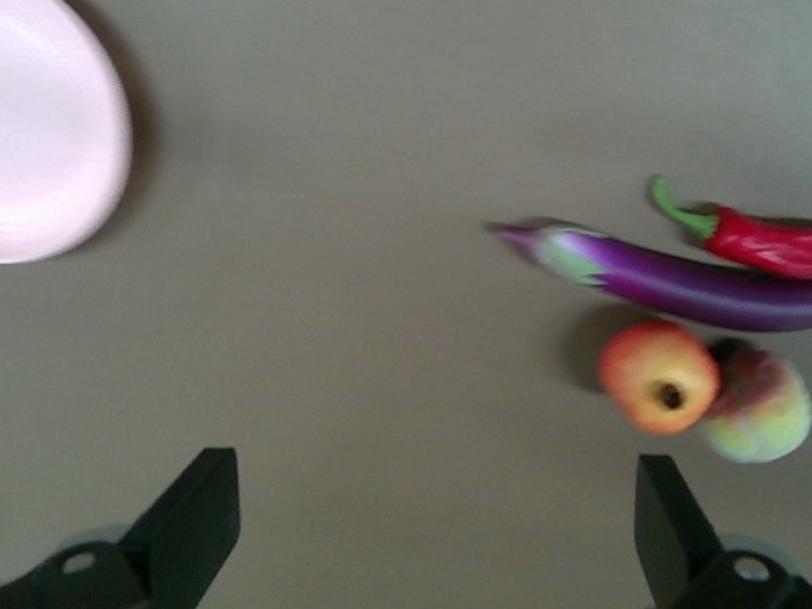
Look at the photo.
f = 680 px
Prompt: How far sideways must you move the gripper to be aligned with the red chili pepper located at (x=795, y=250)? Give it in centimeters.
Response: Roughly 21.5 centimeters to the right.

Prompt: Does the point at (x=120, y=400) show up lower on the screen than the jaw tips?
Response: No.

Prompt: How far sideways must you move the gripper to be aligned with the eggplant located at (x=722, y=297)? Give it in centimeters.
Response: Roughly 16.9 centimeters to the right.

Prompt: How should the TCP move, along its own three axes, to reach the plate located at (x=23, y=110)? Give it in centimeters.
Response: It's 28.2 centimeters to the left, 11.9 centimeters up and 27.5 centimeters forward.

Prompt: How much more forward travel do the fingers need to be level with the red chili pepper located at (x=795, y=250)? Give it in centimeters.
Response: Around 27.9 centimeters forward.

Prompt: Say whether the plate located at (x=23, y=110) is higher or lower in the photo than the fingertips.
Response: The plate located at (x=23, y=110) is higher in the photo.

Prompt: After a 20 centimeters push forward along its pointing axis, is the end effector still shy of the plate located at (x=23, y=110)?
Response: yes

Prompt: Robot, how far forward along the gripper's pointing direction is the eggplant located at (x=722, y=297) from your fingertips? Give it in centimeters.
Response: Estimated 28.3 centimeters.

